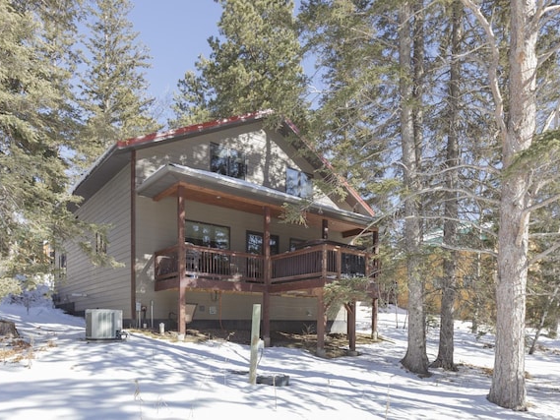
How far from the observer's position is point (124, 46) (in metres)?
28.6

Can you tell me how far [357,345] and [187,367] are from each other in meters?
8.31

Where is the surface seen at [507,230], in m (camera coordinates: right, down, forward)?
(4.14, 0.38, 8.04)

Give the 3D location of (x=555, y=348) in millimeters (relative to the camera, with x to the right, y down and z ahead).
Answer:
(13402, 6753, 21548)

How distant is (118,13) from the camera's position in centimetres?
2890

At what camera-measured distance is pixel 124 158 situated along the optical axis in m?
13.0

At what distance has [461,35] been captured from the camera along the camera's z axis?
12.7 m

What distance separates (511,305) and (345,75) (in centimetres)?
683

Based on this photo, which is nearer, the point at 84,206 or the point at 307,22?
the point at 307,22

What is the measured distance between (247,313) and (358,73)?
828 centimetres

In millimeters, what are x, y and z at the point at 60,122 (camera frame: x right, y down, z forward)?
(-5772, -2304, 11297)

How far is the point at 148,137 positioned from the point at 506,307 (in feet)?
31.9

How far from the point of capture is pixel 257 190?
1229cm

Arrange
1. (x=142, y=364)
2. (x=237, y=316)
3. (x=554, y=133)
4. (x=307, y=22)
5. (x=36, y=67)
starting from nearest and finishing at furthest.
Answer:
1. (x=554, y=133)
2. (x=142, y=364)
3. (x=36, y=67)
4. (x=307, y=22)
5. (x=237, y=316)

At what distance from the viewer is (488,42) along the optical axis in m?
8.61

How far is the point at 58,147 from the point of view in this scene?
13470 millimetres

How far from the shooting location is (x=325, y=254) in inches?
461

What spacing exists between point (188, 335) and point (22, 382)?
617 centimetres

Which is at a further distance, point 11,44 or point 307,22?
point 307,22

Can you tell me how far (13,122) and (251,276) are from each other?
732 centimetres

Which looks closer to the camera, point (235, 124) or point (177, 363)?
point (177, 363)

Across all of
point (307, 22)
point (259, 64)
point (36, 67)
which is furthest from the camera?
point (259, 64)

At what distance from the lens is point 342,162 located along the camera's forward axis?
1073 centimetres
